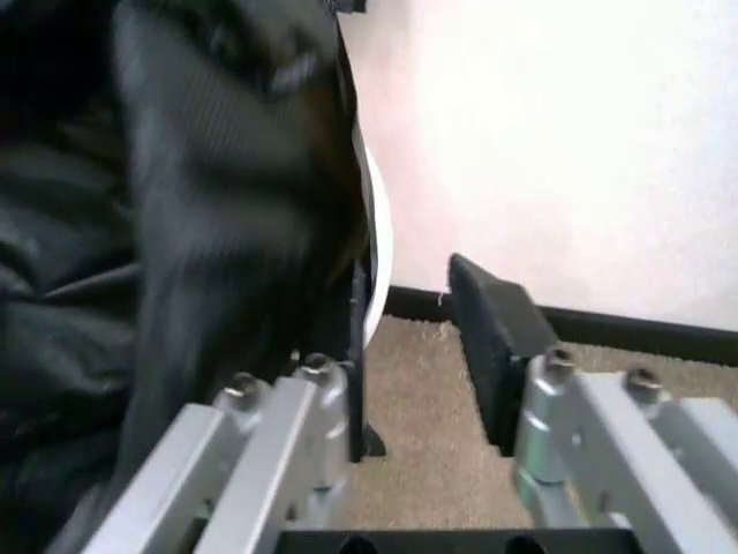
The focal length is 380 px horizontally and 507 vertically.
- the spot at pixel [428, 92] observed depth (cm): 42.4
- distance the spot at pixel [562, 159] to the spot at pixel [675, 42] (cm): 12.4
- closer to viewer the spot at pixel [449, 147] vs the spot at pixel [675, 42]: spot at pixel [675, 42]
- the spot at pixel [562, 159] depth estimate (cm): 43.3
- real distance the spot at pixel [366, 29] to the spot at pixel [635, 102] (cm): 28.7
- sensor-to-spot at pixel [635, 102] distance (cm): 37.9
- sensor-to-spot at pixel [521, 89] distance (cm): 39.6
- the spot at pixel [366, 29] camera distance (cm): 39.9
